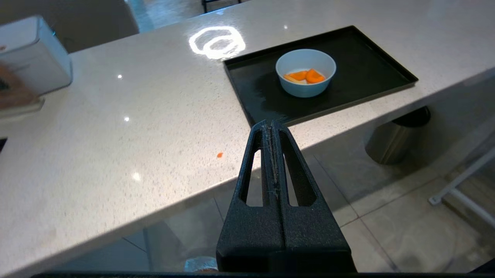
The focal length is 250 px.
> Please estimate how far the white bowl at [299, 60] lies from the trash bin at [394, 136]. (Unit: cm) Return JSON.
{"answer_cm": 85.6}
> Does the white bowl have a width larger than 20 centimetres? Return JSON.
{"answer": false}
> Is the white bowl farther from the camera than the trash bin, or is it the other way around? Return JSON.
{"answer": "trash bin"}
> Estimate the distance between the camera and the tray. (Unit: cm) Return JSON.
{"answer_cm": 56.4}
